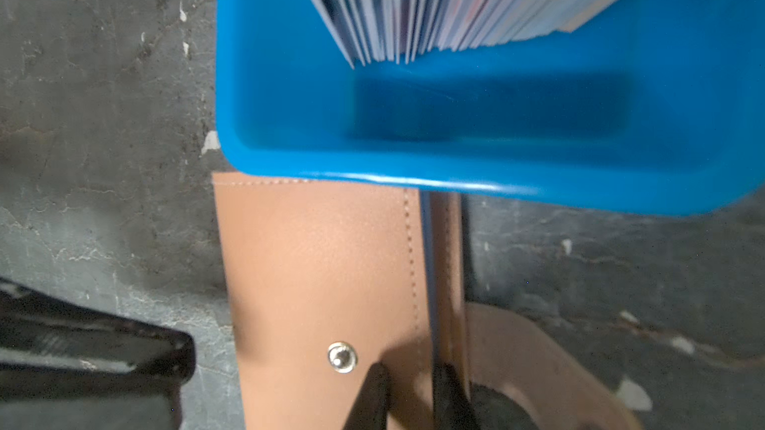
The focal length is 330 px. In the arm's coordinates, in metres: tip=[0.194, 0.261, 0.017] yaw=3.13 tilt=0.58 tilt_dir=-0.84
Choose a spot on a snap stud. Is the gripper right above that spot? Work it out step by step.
Snap stud: pixel (341, 357)
Going straight down, the gripper lands at: (418, 379)
Gap right in the image ≈ -0.023 m
Gap up in the image ≈ 0.004 m
Image right, in the arm's axes = (cos(yaw), sin(yaw)) = (cos(3.13), sin(3.13)) = (-1.000, 0.012)
Image up, in the arm's axes = (-sin(yaw), cos(yaw)) = (-0.012, -1.000)
Move = gap right × image right + gap up × image up = -0.023 × (-1.000, 0.012) + 0.004 × (-0.012, -1.000) = (0.023, -0.004) m
New position = tip + move = (0.194, 0.261) + (0.023, -0.004) = (0.217, 0.257) m
Length of the move = √(0.023² + (-0.004)²) = 0.023 m
Lined up (within 0.02 m)? 0.023 ≥ 0.02, so no
